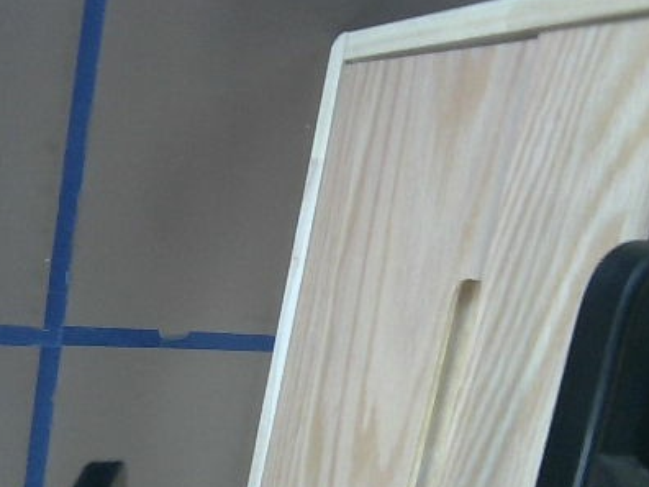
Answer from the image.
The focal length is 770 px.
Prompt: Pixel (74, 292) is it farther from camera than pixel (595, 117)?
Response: yes

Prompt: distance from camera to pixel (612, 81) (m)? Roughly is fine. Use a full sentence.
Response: Measured from the camera, pixel (612, 81) is 0.25 m away.

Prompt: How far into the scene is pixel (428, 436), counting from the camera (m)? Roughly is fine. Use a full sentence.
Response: Measured from the camera, pixel (428, 436) is 0.30 m away.

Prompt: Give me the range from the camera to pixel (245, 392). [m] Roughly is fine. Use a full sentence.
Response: The camera is separated from pixel (245, 392) by 0.43 m.

